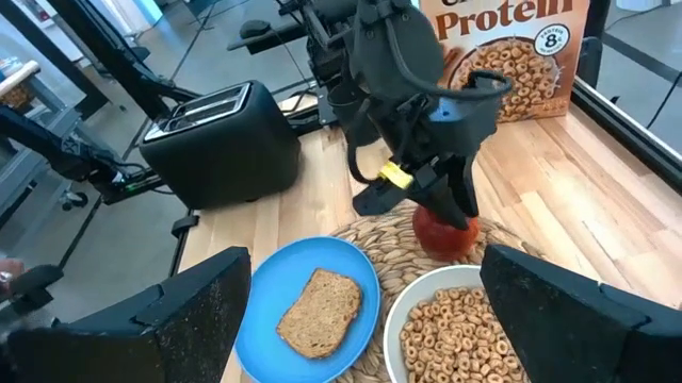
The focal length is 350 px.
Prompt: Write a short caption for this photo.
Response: Robot arm at the breakfast table

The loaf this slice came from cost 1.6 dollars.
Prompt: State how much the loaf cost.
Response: The loaf cost 1.6 dollars.

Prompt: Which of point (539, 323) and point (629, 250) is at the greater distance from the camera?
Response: point (629, 250)

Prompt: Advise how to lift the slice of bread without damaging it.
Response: Grip it lightly by the edges.

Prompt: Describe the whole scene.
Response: A robot arm is working over a wooden table set with breakfast foods. There is a slice of bread on a blue plate, a bowl of ring-shaped cereal, a red apple by the gripper, a dark toaster and a cereal box. More equipment and a grey floor are visible in the background.

